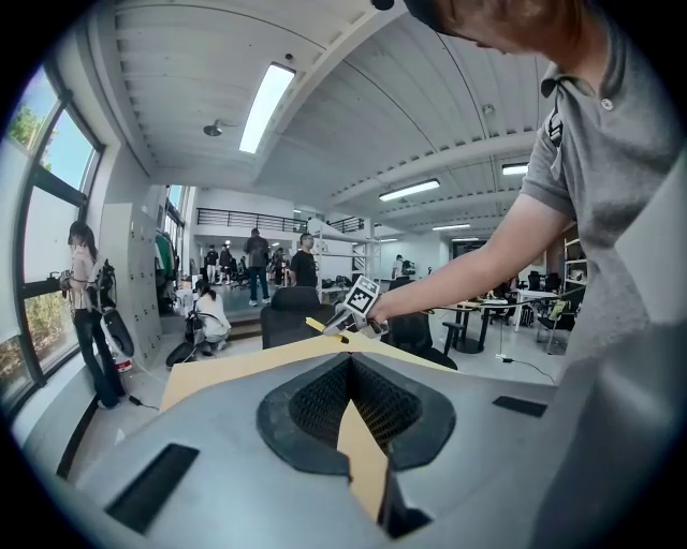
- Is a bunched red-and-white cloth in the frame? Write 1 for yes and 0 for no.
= 0
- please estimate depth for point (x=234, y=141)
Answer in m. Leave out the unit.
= 1.60
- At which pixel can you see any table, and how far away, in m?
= (x=214, y=375), 0.50 m
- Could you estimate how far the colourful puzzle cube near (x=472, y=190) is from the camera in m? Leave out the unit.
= Colourful puzzle cube not visible
